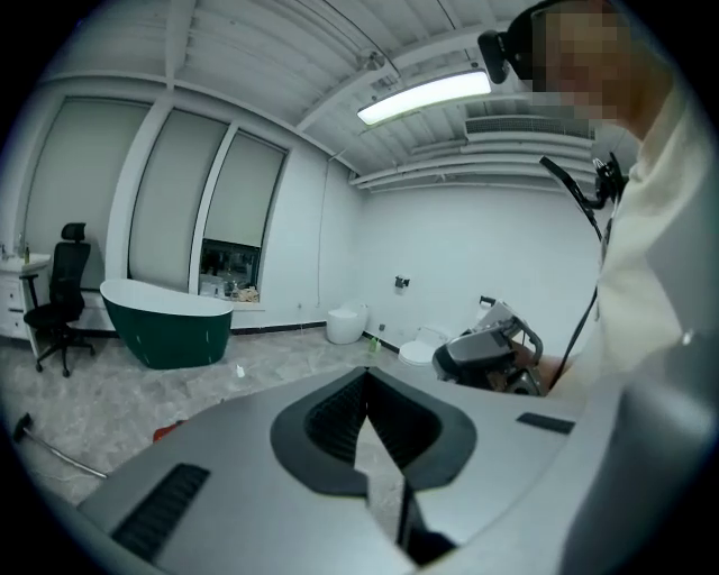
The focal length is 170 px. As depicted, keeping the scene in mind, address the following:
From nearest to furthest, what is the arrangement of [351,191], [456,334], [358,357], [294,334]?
[456,334] < [358,357] < [294,334] < [351,191]

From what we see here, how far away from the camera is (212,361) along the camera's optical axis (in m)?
1.221

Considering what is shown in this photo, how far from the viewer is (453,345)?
13.6 cm

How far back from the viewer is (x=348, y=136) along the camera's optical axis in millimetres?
1896

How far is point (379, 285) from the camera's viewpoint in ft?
8.569

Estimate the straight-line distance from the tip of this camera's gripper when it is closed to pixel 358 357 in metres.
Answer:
2.149

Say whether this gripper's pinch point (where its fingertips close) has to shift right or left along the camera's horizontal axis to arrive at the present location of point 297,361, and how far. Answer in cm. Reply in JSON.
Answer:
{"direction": "left", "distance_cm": 74.6}

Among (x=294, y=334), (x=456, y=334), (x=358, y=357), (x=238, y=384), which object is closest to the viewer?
(x=238, y=384)

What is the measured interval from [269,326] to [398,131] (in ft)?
10.139

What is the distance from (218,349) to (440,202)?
3094mm

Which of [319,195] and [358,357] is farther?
[319,195]

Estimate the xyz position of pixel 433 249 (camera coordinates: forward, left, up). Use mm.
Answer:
(2122, -910, 483)

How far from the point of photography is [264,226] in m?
2.033

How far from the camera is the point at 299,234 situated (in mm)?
2248

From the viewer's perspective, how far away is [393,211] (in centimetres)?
253.7

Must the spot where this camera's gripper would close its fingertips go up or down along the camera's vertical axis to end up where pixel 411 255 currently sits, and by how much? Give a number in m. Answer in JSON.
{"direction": "up", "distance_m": 0.488}

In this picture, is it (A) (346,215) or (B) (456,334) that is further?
(A) (346,215)

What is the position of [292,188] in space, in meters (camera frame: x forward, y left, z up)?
(2.021, 0.967, 1.339)

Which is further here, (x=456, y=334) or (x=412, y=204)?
(x=412, y=204)

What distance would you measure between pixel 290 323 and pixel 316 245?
1.249 meters

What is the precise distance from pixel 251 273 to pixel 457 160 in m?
2.944

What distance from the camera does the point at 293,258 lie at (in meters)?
2.268

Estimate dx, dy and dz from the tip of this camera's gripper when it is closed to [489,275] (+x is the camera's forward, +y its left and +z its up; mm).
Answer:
(1567, -1414, 176)

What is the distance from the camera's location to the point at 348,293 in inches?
117.70

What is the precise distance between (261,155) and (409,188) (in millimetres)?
2152

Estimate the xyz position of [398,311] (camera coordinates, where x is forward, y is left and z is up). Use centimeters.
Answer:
(237.9, -48.9, -36.0)

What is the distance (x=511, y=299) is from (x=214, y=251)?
11.465 feet
